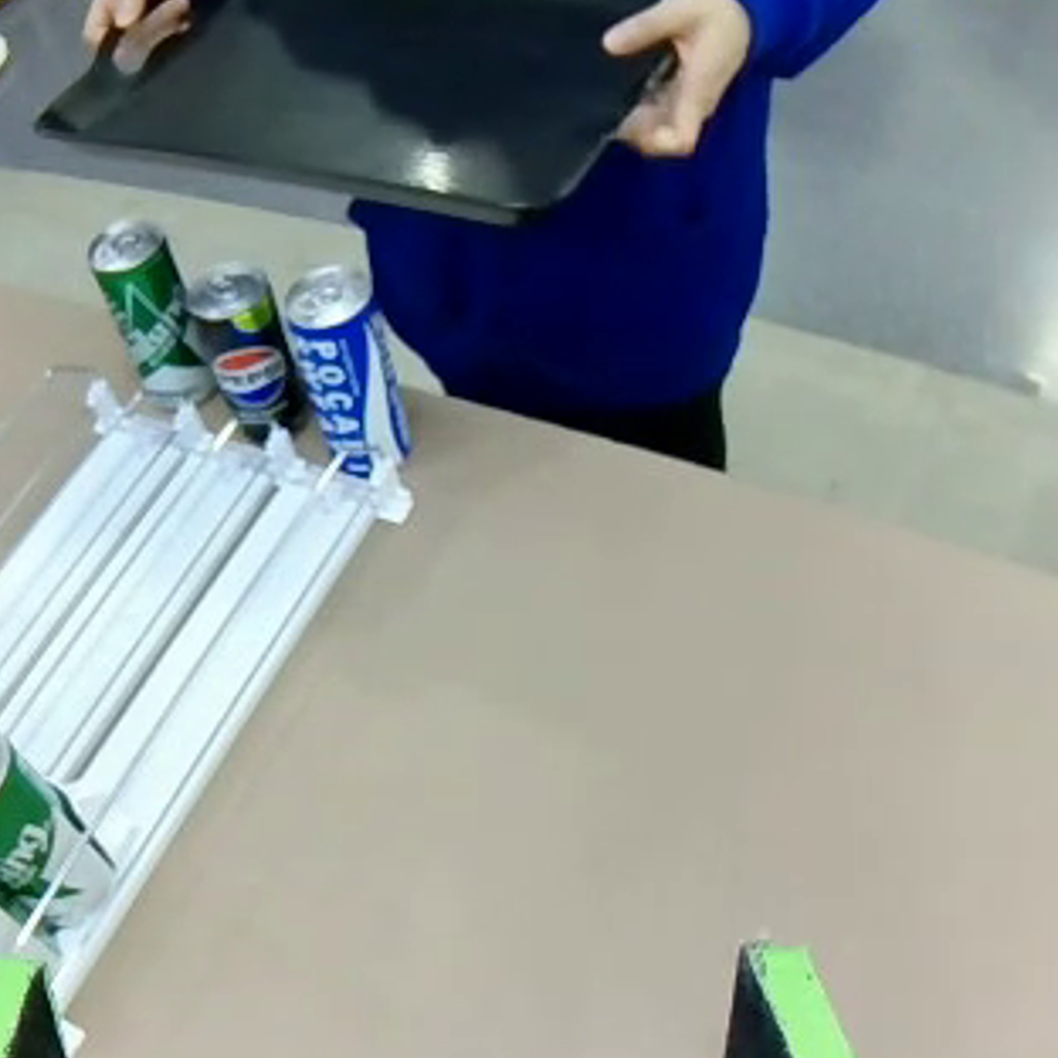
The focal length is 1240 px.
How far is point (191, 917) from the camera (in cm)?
61.6
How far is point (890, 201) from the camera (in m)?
2.177
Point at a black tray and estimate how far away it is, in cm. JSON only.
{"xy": [442, 83], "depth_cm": 70.9}
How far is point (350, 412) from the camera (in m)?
0.720
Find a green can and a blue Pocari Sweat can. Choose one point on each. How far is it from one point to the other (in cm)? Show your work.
Green can: at (133, 262), depth ≈ 73.1 cm
Blue Pocari Sweat can: at (337, 330), depth ≈ 67.2 cm
Offset across the image ≈ 14.4 cm
Depth offset = 73.1 − 67.2 = 5.9 cm
Distance = √(offset across the image² + depth offset²) = √(14.4² + 5.9²) = 15.6 cm
